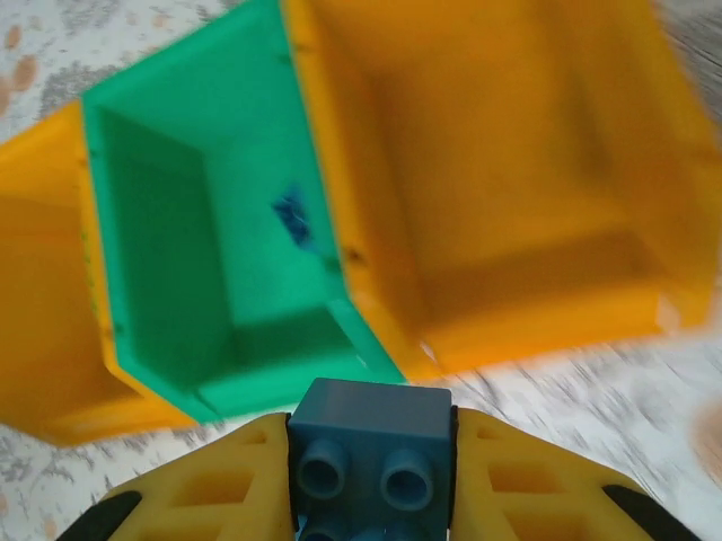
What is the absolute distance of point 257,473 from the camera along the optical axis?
68mm

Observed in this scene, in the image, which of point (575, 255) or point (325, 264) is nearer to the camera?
point (325, 264)

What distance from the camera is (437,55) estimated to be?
0.233 m

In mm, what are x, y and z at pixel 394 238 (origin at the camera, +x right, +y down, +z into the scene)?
(14, -14, 201)

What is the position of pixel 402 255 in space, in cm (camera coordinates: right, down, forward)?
(1.8, -0.7, 20.7)

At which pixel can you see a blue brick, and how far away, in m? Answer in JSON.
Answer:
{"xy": [292, 213], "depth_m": 0.237}

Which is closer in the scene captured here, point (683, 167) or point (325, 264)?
point (683, 167)

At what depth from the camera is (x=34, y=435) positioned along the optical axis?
0.267 meters

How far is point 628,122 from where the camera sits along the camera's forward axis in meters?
0.157

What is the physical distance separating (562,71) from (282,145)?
0.513 ft

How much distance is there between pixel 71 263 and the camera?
31.3 cm

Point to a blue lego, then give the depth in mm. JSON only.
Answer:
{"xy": [371, 424], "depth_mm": 81}

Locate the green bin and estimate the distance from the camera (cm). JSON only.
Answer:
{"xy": [202, 213], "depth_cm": 27.1}

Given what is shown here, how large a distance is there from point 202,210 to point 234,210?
0.062 ft

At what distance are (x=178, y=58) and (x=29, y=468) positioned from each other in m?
0.336

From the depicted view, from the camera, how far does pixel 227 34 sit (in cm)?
19.4

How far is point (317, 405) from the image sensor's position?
8.8cm

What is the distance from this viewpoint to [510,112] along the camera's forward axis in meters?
0.219

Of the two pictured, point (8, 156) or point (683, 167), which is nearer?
point (683, 167)

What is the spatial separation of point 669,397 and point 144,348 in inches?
9.40
